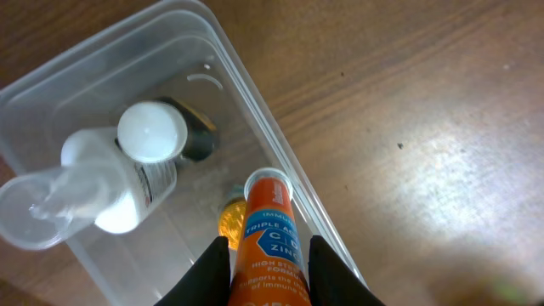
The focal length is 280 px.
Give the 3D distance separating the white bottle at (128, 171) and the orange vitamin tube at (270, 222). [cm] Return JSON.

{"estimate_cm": 9.2}

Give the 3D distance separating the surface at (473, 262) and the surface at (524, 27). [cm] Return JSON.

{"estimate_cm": 24.2}

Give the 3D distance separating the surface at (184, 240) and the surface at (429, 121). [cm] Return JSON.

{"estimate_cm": 26.3}

